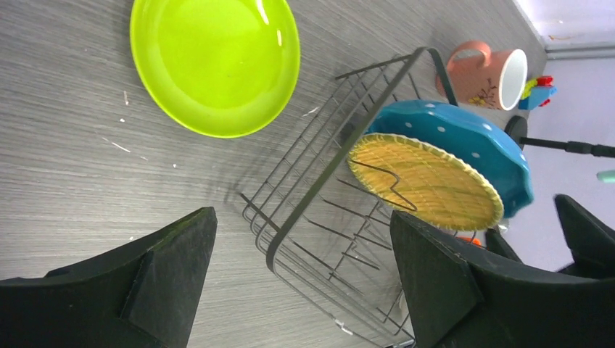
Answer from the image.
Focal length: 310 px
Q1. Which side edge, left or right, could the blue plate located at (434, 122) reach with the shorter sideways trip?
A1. Right

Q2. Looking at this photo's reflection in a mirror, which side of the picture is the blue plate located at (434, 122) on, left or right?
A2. Left

